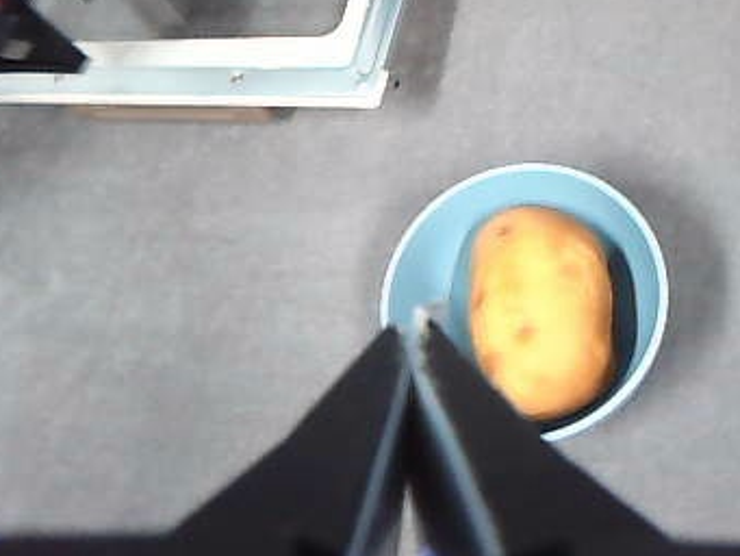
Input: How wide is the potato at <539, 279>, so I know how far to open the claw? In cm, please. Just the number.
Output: 5.8
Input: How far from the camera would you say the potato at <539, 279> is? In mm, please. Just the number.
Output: 400
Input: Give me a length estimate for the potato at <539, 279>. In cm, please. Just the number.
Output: 8.7
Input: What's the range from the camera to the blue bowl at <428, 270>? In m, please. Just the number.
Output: 0.451
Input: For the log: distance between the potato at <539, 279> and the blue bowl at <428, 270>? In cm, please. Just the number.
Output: 6.8
